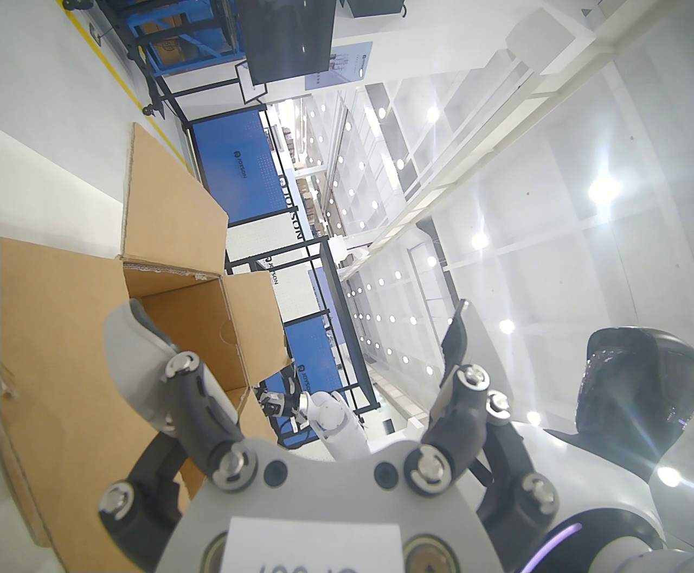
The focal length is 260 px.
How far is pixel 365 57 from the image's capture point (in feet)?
9.66

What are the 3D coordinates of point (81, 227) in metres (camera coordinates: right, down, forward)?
(-0.384, -0.099, 0.376)

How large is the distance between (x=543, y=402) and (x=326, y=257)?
502.1 cm

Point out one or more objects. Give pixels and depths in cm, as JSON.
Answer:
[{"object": "box", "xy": [178, 217], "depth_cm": 29.0}]

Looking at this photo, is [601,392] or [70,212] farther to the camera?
[601,392]

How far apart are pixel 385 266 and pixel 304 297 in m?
4.09

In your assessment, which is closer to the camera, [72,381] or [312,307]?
[72,381]

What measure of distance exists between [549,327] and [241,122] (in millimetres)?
5517

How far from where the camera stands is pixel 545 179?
3.88 metres

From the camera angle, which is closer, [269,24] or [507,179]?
[269,24]

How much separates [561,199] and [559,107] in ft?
4.58

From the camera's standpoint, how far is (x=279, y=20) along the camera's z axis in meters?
2.00

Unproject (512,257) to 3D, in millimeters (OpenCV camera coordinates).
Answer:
(3136, -586, 4395)

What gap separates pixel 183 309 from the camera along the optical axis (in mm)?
491

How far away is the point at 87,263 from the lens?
164 mm

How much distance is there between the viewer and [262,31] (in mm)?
2053

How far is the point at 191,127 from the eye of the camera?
10.826 ft

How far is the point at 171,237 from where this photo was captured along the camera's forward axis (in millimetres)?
278
